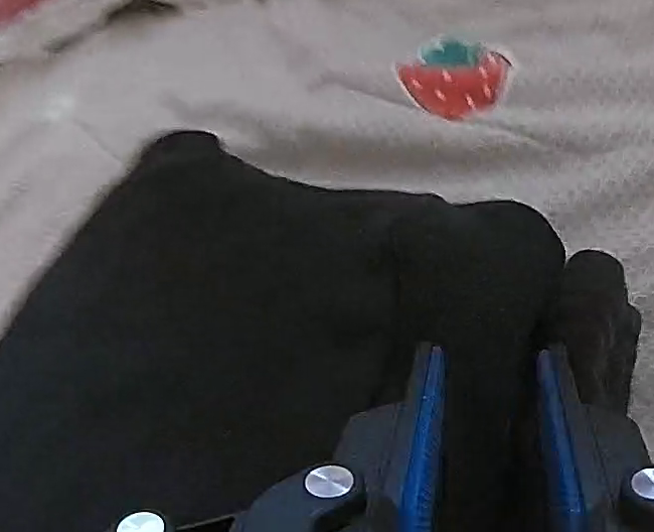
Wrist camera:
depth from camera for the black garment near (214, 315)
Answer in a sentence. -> Along the camera's viewing axis, the black garment near (214, 315) is 18.2cm out.
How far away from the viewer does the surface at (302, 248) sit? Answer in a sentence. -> The z-distance from the camera to the surface at (302, 248) is 18.5cm.
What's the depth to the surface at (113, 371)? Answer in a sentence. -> The distance from the camera to the surface at (113, 371) comes out to 17.8cm.
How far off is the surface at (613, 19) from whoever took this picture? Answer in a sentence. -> Looking through the camera, the surface at (613, 19) is about 26.0cm away.
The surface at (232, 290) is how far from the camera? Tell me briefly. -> Measured from the camera, the surface at (232, 290) is 18.5cm away.
